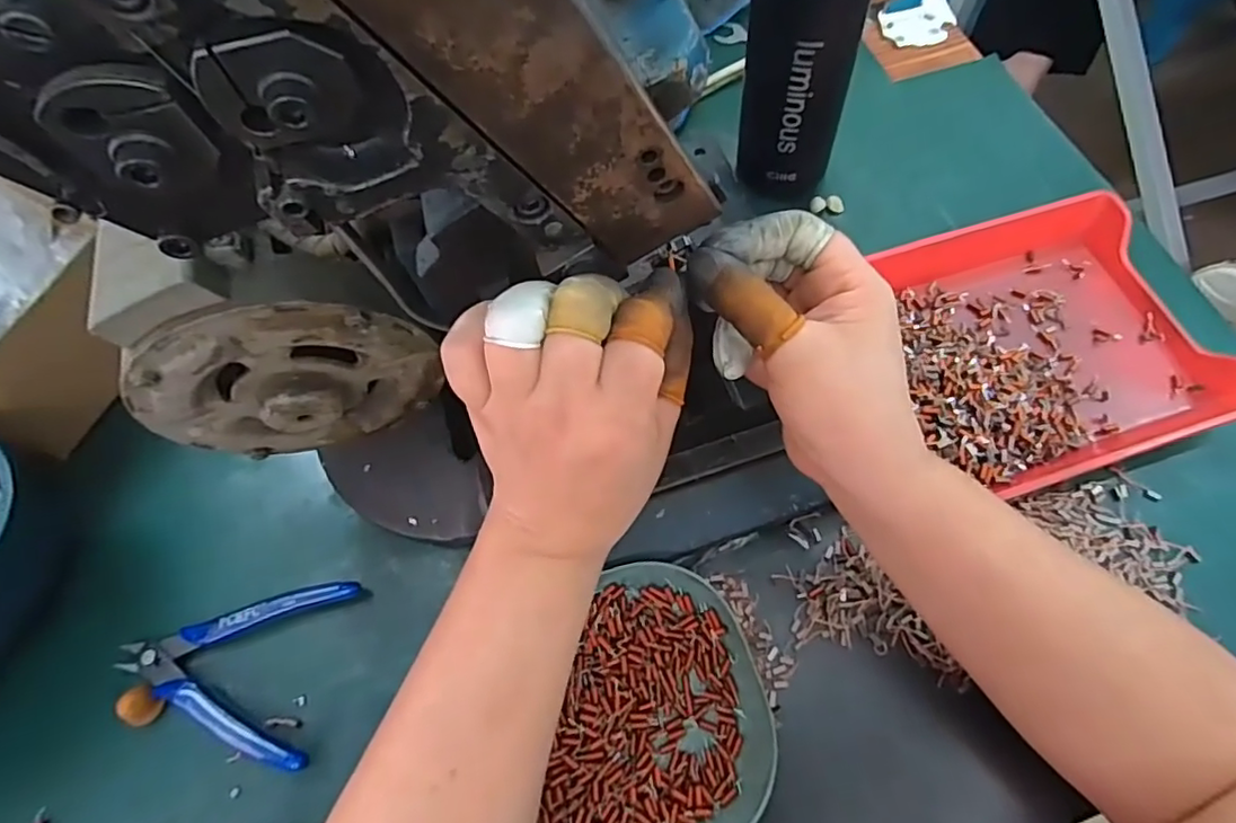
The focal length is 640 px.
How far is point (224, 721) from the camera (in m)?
0.335
